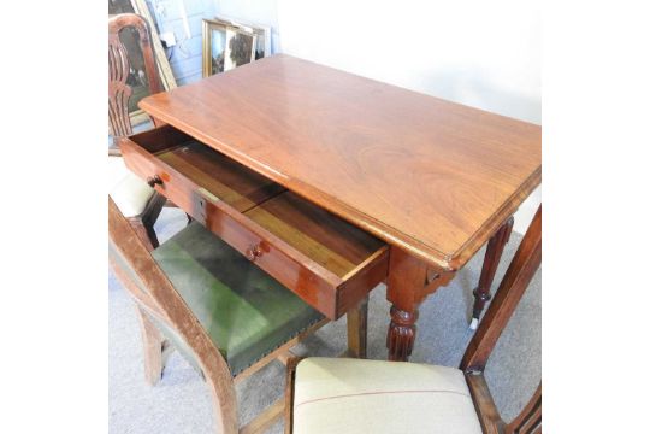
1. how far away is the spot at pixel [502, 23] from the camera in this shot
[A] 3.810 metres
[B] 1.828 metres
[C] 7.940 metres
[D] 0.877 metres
B
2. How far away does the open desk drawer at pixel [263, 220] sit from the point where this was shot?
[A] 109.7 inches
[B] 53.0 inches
B
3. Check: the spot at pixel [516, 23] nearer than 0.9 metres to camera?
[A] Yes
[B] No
B
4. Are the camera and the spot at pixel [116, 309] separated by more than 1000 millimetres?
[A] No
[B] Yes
B
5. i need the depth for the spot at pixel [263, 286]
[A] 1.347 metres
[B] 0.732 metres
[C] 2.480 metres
A
